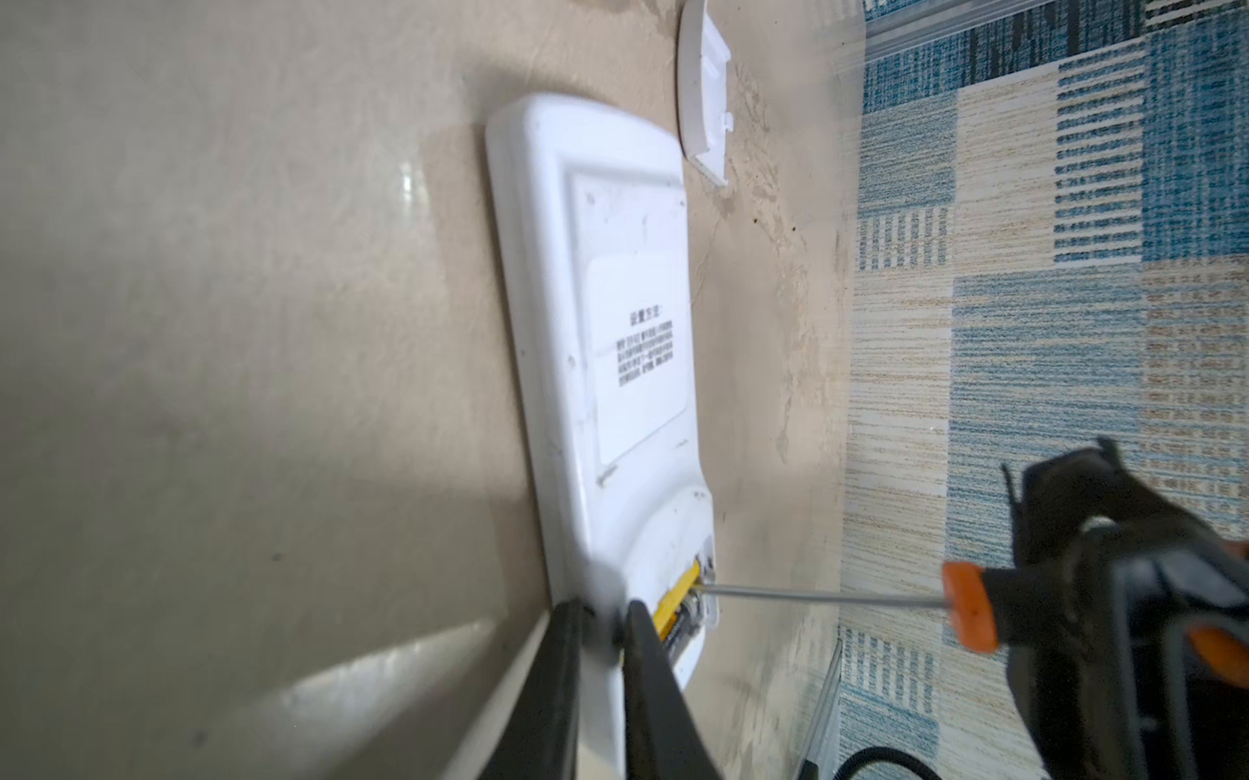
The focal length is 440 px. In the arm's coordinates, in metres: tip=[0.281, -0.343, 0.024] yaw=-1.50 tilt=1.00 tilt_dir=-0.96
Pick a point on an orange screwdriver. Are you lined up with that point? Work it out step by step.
Orange screwdriver: pixel (970, 608)
Where the gripper would land if lowered straight down: (547, 608)
Gap right in the image ≈ 0.051 m
Gap up in the image ≈ 0.002 m
Image right, in the arm's axes = (cos(yaw), sin(yaw)) = (cos(-1.50), sin(-1.50)) = (0.071, -0.997)
Image up, in the arm's axes = (-sin(yaw), cos(yaw)) = (0.997, 0.071)
Move = gap right × image right + gap up × image up = 0.051 × (0.071, -0.997) + 0.002 × (0.997, 0.071) = (0.006, -0.051) m
New position = tip + move = (0.281, -0.343) + (0.006, -0.051) = (0.287, -0.394) m
Distance to move = √(0.006² + (-0.051)²) = 0.051 m
Lined up (within 0.02 m)? 0.051 ≥ 0.02, so no
